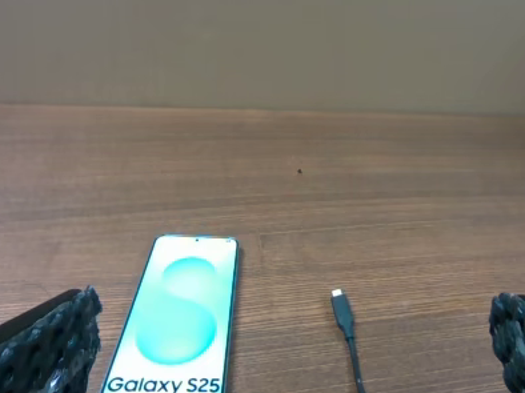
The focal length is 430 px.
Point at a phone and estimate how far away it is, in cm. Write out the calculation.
Position in the image: (171, 357)
Opposite edges: (129, 314), (231, 324)
Apparent size = √((231 - 129)² + (324 - 314)²) = 102 px
Real size ≈ 6.9 cm
Depth = focal length · real size / apparent size = 430 · 6.9 / 102 = 29.1 cm
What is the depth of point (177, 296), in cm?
30.6
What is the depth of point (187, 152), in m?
0.50
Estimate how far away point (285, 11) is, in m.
0.56
